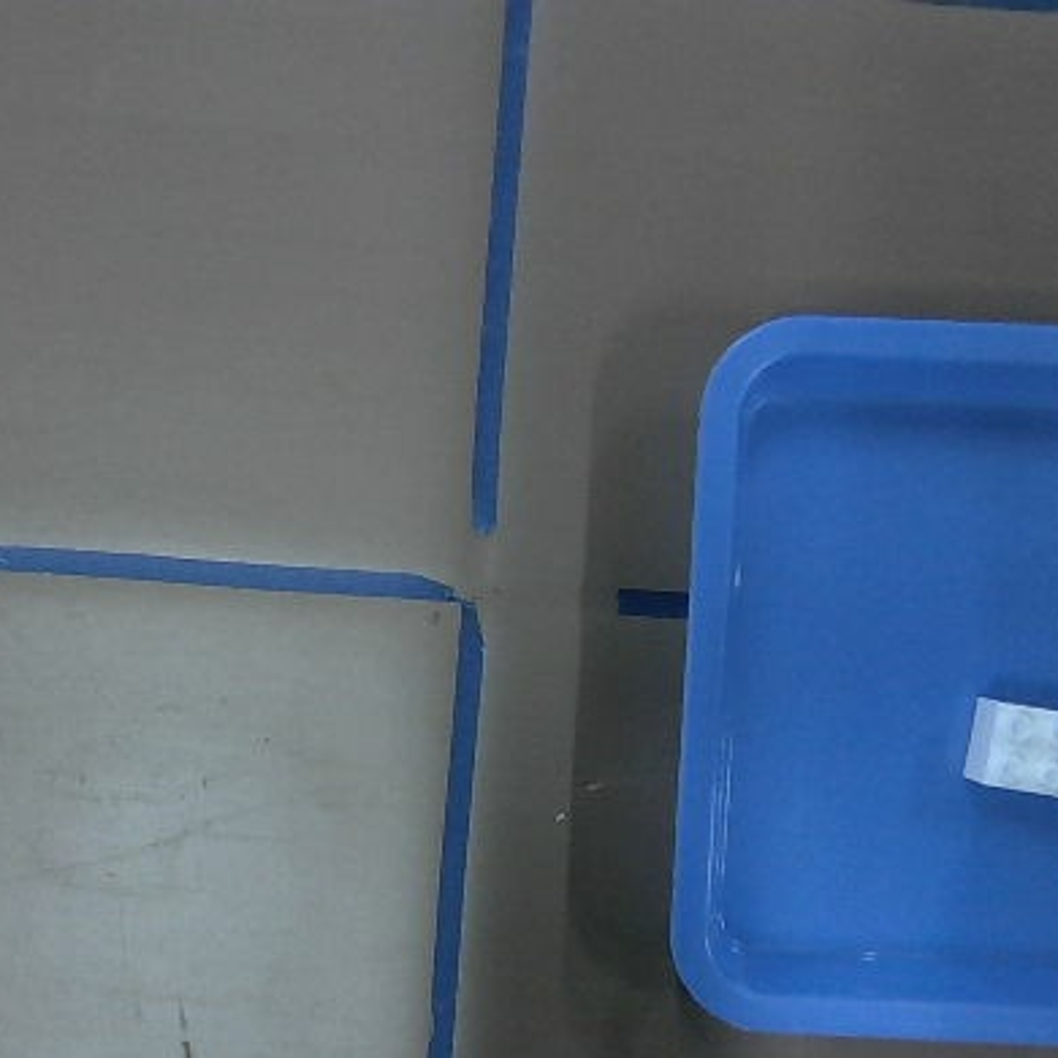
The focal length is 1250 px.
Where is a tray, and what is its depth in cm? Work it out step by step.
Position in the image: (836, 543)
Endpoints: (967, 1040), (994, 325)
Apparent size = √((994 − 967)² + (1040 − 325)²) = 716 px
Actual size ≈ 26.4 cm
Depth = focal length × actual size / apparent size = 1250 × 26.4 / 716 = 46.1 cm
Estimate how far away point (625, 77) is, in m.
0.481
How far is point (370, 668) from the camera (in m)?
0.499
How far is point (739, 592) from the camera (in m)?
0.490
